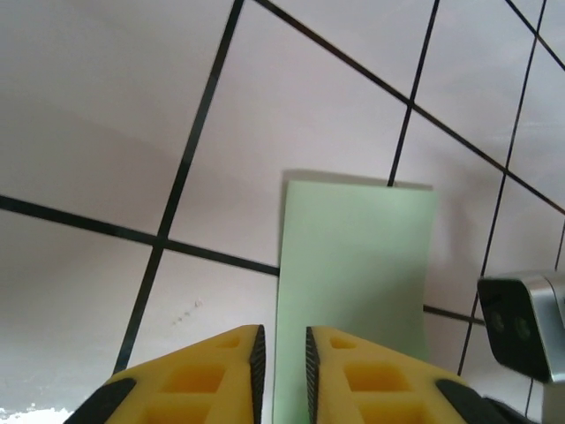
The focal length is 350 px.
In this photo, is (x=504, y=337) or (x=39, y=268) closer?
(x=39, y=268)

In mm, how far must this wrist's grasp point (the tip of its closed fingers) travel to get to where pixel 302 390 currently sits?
79

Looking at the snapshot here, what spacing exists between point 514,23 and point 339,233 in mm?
193

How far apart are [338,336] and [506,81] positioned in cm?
22.6

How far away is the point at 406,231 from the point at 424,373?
128mm

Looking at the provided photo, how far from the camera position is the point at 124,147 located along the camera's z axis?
4.51 inches

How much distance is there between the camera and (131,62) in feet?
0.374

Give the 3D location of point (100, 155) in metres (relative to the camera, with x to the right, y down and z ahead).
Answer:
(-0.058, -0.019, 0.111)

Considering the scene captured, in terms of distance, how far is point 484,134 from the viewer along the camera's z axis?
0.216 m

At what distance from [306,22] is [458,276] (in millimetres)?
166

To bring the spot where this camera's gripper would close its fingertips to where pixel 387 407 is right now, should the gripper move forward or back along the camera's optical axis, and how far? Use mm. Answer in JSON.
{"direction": "back", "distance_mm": 37}

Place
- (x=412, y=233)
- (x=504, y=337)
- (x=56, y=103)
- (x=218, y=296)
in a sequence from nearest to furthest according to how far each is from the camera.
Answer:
(x=56, y=103)
(x=218, y=296)
(x=504, y=337)
(x=412, y=233)

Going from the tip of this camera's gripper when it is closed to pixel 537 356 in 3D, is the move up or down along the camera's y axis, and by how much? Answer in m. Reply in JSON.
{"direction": "down", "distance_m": 0.023}

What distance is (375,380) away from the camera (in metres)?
0.070

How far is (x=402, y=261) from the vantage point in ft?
0.605

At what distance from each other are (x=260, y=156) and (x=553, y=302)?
127 millimetres

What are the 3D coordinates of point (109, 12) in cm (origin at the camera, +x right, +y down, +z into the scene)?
(-5.4, -6.4, 11.0)

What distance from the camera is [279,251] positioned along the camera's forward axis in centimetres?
14.7

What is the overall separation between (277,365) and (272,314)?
23mm

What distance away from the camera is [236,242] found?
0.137 meters

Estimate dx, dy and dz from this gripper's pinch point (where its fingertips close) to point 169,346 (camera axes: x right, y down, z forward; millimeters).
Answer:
(-42, 14, 32)

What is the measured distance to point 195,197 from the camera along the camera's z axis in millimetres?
127

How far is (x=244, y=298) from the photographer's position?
140 millimetres

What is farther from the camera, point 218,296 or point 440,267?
point 440,267

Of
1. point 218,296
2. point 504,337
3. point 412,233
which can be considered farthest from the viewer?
point 412,233

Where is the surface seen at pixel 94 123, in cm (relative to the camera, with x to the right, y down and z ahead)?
(-5.9, -2.9, 11.0)

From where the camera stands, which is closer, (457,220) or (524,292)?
(524,292)
